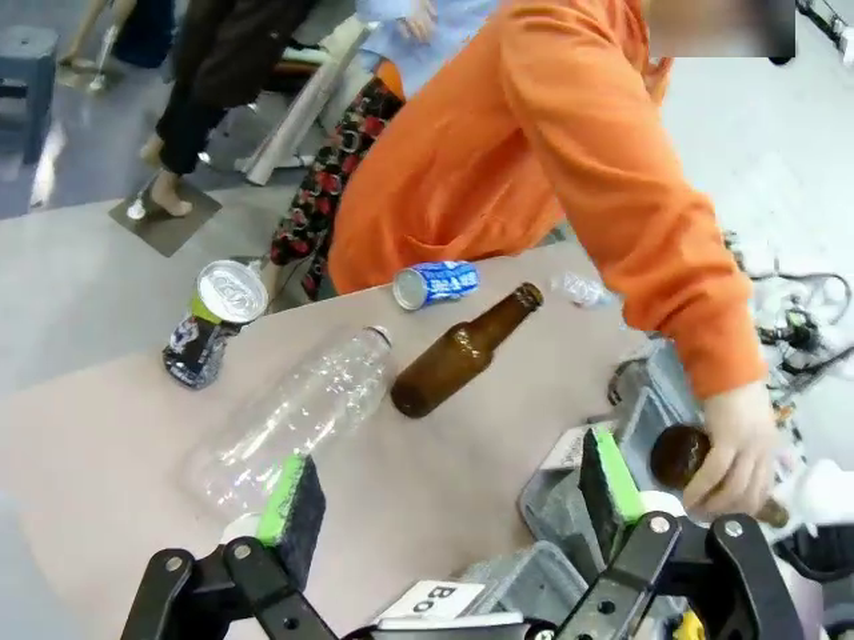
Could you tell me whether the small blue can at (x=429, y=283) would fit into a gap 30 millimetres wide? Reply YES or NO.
NO.
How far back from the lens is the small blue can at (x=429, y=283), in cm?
58.4
